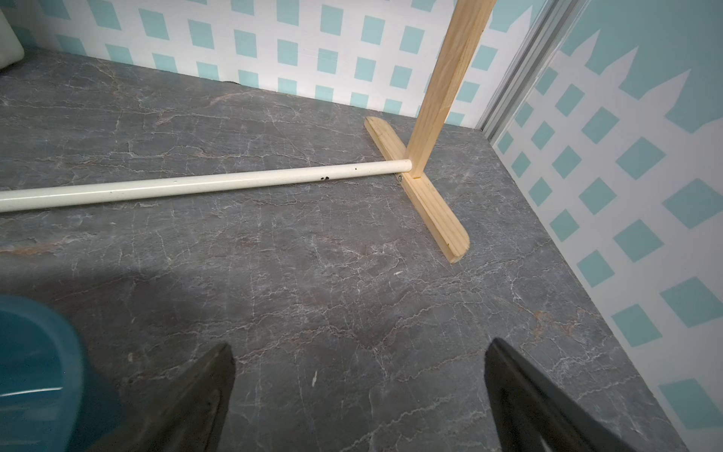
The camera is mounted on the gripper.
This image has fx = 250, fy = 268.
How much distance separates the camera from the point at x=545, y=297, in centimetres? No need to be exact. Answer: That's 24 cm.
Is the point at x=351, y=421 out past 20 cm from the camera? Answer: No.
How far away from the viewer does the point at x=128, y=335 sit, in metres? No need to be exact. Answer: 0.15 m or so.
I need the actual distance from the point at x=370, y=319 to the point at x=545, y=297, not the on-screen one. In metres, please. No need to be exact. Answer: It's about 0.18 m.
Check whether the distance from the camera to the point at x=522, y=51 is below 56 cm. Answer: Yes.
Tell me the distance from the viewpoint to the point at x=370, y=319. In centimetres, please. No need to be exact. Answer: The depth is 19 cm.
